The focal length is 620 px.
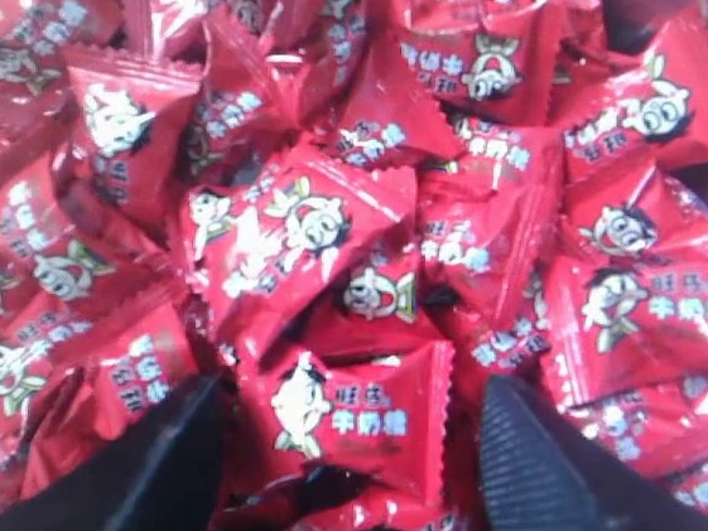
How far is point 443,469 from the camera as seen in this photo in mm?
124

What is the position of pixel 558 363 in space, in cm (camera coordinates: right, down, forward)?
(4.0, 1.9, 12.2)

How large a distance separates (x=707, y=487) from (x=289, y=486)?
3.07 inches

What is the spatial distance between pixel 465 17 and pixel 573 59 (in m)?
0.024

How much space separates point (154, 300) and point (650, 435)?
10.0 cm

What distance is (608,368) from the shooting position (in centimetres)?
11.5

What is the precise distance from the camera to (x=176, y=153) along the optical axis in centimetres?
13.6

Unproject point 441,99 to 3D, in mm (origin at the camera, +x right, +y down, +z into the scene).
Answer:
(19, -36, 134)

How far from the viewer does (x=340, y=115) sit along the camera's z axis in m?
0.134

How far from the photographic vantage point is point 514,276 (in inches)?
4.90

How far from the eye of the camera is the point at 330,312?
0.405 ft

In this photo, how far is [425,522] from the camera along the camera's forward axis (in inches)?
4.71

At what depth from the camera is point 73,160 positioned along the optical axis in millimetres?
126

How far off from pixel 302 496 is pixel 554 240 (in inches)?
2.92

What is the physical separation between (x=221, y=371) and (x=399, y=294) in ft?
0.130

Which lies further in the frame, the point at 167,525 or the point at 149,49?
the point at 149,49

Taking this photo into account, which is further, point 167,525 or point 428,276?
point 428,276

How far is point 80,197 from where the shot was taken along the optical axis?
0.405 feet

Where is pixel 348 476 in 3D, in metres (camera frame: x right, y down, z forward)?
(-0.001, 0.042, 0.126)

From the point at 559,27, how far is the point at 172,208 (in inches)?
3.41

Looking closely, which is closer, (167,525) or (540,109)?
(167,525)
